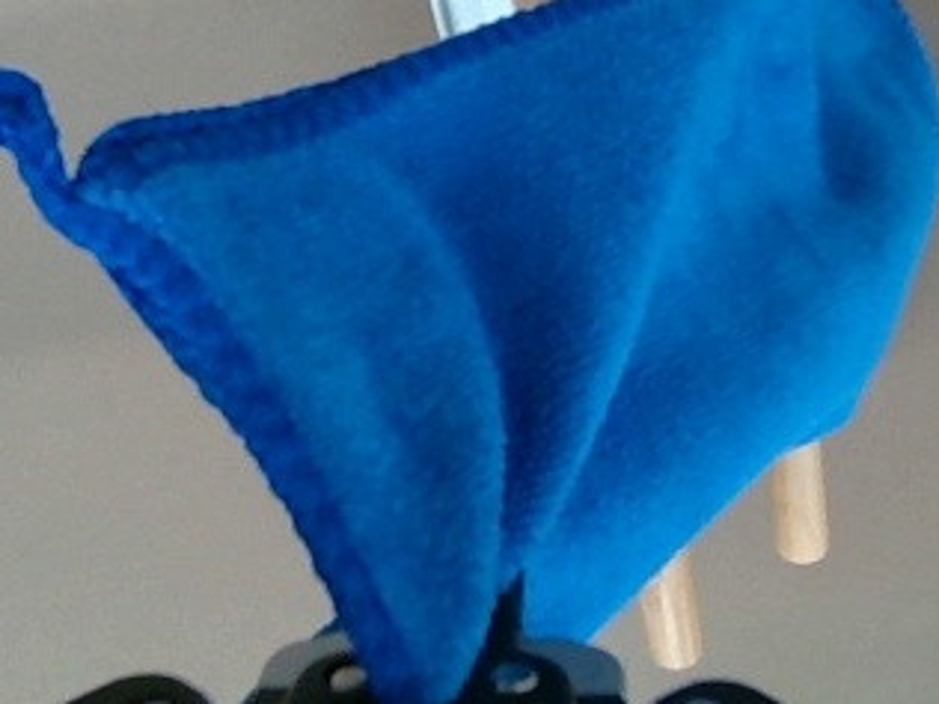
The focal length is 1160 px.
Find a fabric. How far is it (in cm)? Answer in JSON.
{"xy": [512, 292], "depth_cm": 14.8}
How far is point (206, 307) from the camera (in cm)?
11.7
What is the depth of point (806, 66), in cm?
24.0
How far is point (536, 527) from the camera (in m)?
0.139
